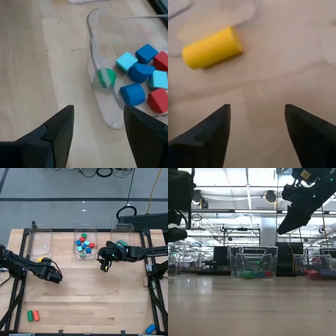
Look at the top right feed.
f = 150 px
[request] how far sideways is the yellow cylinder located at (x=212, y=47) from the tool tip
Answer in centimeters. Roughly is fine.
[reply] 4 centimeters to the left, more or less.
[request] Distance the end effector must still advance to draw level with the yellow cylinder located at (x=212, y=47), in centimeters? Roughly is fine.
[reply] Close to 6 centimeters.
